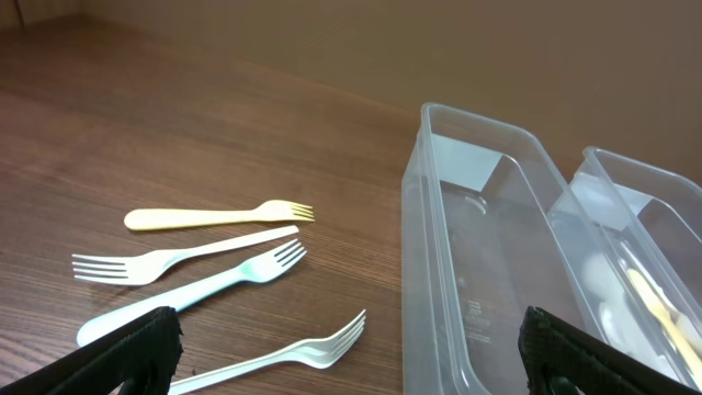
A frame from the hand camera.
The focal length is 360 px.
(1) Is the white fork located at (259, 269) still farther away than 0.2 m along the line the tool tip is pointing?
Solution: no
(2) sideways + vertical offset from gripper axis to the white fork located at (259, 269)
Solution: left 0.073 m, down 0.104 m
